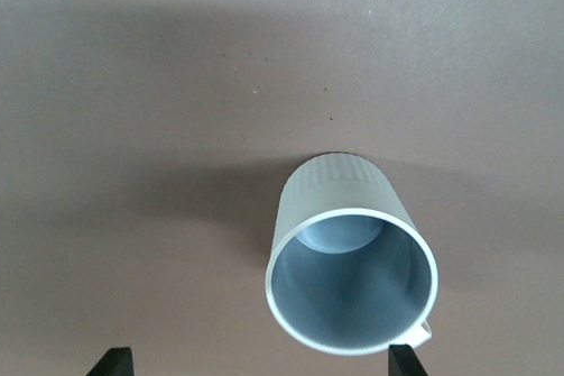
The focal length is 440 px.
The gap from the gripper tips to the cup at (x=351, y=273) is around 12.6 cm.
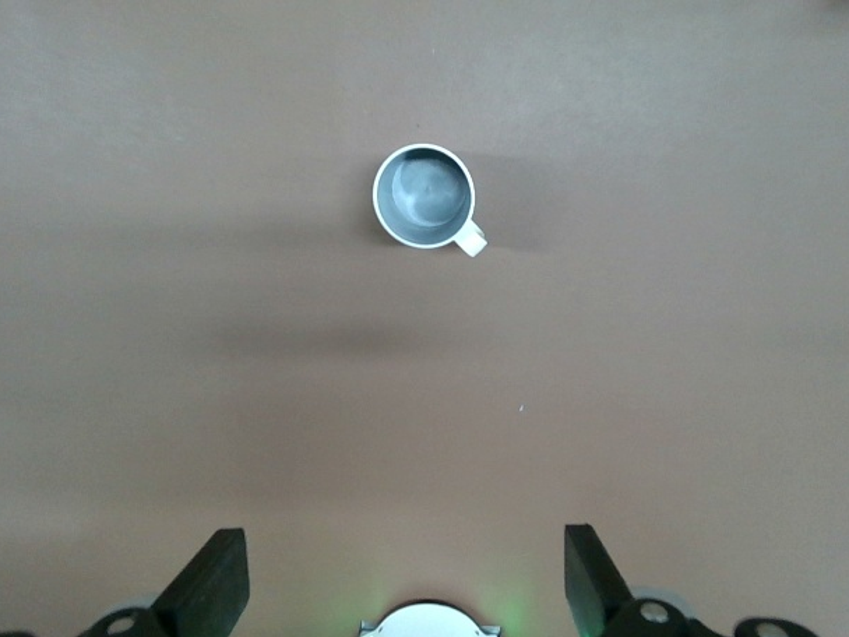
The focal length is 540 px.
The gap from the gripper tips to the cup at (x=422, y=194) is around 41.7 cm.
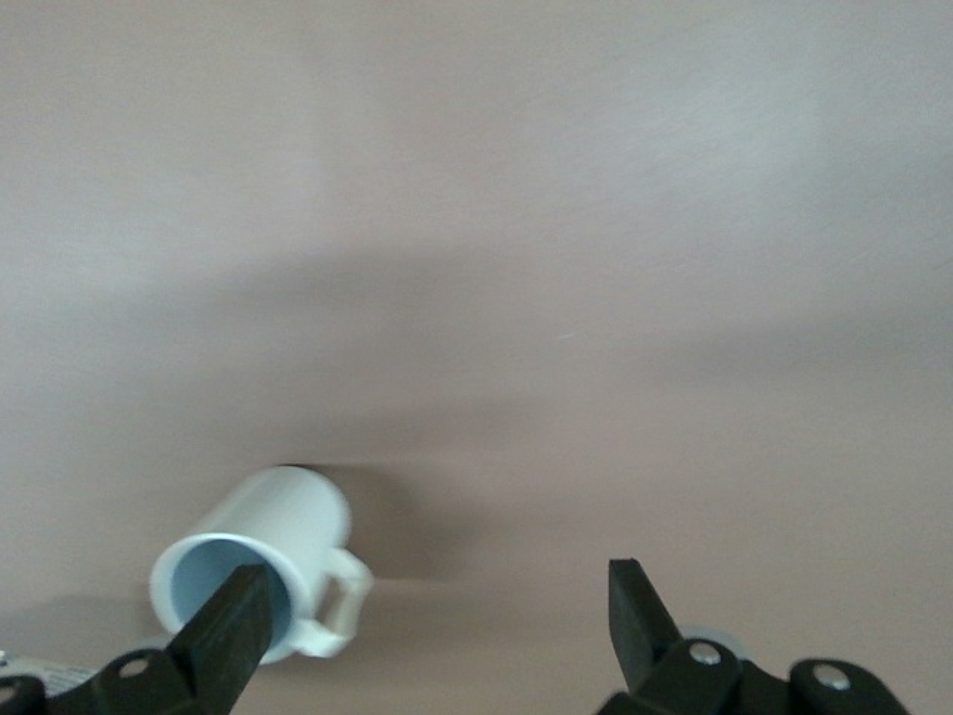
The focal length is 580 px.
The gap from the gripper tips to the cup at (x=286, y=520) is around 20.7 cm.
